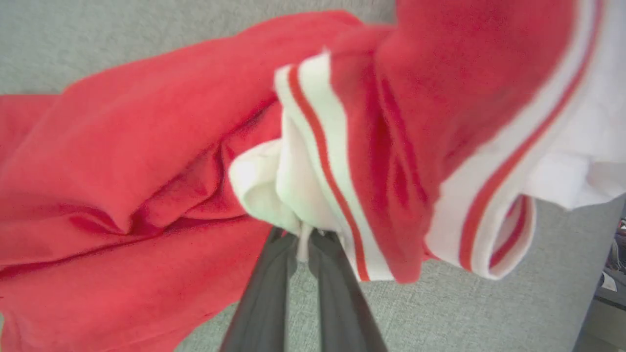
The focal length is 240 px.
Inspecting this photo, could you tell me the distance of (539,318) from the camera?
0.132 meters

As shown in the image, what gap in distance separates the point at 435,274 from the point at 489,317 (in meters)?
0.043

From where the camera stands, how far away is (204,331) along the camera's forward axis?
4.62 inches

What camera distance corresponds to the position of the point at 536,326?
0.433ft

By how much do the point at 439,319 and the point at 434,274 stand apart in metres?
0.025

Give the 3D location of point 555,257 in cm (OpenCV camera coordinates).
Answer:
(14.5, 5.2, 13.4)

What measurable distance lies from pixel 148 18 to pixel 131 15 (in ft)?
0.040

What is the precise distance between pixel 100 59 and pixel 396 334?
22.9cm

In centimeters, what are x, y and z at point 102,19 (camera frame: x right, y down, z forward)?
(-12.8, -9.2, 13.7)

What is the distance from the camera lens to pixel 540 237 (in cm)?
13.3

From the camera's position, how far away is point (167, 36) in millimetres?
133

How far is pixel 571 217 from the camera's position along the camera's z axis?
136 mm

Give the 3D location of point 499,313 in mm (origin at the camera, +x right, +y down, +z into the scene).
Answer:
(105, 81, 129)

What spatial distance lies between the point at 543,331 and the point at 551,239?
5.5 cm

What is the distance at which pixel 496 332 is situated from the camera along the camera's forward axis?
12.8 centimetres

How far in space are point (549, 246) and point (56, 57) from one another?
0.323 m

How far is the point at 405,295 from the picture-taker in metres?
0.123

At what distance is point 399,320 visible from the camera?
0.123m
